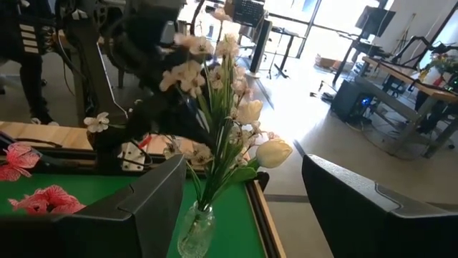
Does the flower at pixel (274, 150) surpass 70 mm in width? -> No
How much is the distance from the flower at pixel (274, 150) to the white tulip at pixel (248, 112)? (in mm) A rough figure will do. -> Approx. 86 mm
